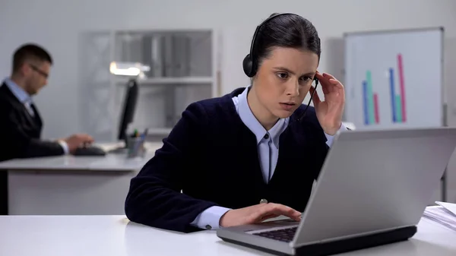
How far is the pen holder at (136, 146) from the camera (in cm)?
331.2
